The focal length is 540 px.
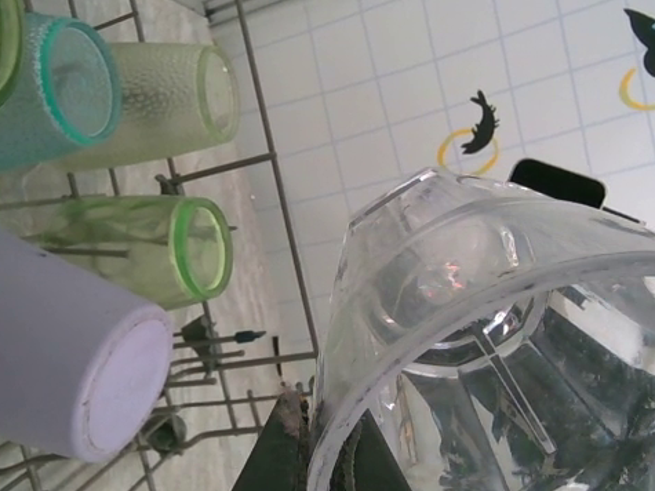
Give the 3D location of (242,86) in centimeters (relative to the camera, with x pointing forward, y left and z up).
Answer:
(80.1, 12.8, 23.9)

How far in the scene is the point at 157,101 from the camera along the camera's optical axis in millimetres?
296

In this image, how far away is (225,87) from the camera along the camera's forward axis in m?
0.324

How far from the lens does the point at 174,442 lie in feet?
1.381

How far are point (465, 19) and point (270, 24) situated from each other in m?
0.273

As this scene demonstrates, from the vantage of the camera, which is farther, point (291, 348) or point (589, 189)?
point (291, 348)

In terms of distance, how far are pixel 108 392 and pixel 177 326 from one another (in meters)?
0.329

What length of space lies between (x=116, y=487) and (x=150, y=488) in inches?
1.41

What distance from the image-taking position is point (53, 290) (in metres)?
0.193

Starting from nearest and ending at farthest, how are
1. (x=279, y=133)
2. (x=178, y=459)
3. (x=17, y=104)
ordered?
1. (x=17, y=104)
2. (x=178, y=459)
3. (x=279, y=133)

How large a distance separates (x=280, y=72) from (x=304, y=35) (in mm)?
62

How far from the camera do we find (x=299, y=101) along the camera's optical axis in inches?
30.86

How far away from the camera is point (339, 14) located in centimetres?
75.0

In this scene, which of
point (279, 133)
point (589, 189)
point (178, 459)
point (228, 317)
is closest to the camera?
point (589, 189)

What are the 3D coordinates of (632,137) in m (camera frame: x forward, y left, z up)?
(0.691, -0.388, 0.138)

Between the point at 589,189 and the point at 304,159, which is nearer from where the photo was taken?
the point at 589,189

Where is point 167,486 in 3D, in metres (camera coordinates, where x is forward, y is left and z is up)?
(0.447, 0.133, -0.200)

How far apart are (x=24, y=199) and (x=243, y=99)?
1.600 ft

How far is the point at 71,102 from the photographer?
0.219 meters

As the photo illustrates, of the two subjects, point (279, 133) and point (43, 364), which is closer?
point (43, 364)

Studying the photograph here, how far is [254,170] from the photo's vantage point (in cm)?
81.5

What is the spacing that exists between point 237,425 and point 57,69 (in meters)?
0.437

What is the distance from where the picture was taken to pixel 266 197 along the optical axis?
81.7 cm
